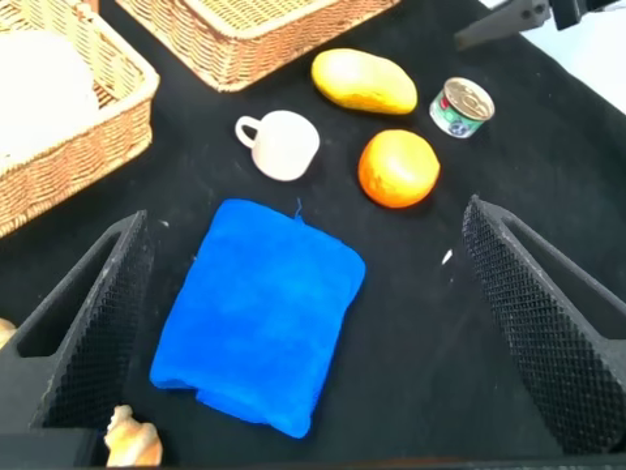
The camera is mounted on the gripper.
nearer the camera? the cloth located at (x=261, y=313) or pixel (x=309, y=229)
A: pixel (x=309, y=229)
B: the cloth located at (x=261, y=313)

B: the cloth located at (x=261, y=313)

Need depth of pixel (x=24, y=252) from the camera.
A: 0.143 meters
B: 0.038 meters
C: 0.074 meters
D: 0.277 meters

D: 0.277 meters

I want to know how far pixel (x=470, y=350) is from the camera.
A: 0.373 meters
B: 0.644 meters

A: 0.373 meters

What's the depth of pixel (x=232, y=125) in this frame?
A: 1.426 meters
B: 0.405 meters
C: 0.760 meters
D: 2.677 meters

B: 0.405 meters

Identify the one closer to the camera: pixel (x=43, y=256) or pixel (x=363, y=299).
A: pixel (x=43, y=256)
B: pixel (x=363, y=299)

A: pixel (x=43, y=256)

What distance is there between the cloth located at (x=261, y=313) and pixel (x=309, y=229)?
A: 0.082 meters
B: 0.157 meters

A: 0.082 meters

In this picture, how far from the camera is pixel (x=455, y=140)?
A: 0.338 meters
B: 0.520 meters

B: 0.520 meters

